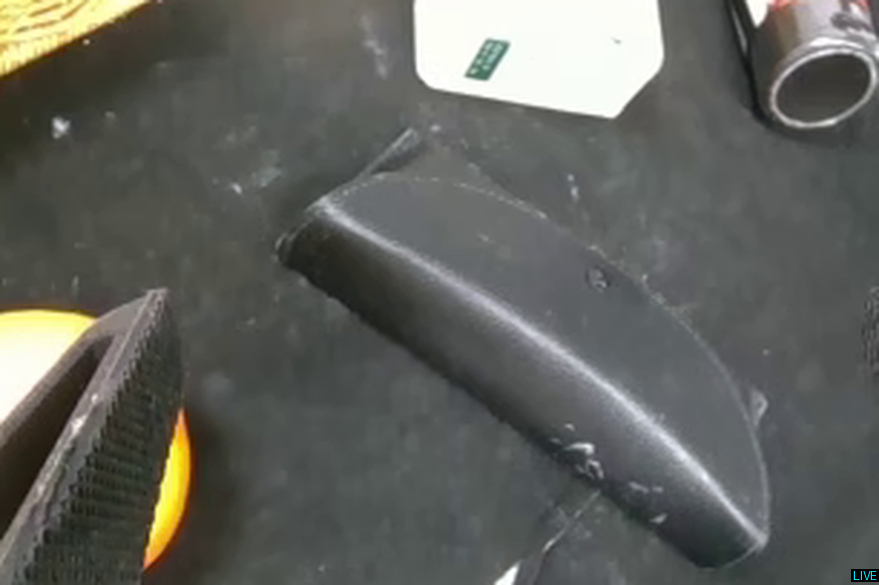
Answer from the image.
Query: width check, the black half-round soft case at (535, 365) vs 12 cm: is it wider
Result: nope
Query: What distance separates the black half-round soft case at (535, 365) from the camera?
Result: 28.1 cm
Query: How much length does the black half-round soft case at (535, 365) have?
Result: 16.5 cm
